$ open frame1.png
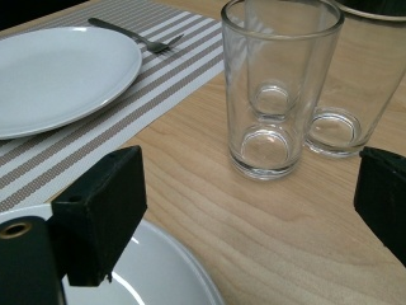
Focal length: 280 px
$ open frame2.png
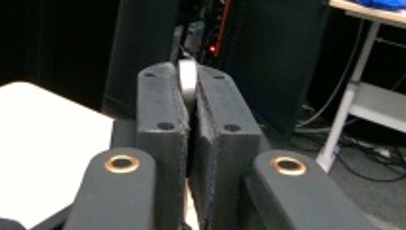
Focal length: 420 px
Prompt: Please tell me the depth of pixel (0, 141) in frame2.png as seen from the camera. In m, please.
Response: Approx. 0.53 m

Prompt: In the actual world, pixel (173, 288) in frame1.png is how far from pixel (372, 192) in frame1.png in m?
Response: Approx. 0.11 m

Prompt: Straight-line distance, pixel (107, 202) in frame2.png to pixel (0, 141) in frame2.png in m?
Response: Approx. 0.53 m

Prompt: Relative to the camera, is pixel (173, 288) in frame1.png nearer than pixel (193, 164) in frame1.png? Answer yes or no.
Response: Yes

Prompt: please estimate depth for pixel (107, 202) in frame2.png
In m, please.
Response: Approx. 0.06 m

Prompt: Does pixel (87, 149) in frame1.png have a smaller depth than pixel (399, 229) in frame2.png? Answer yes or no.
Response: Yes

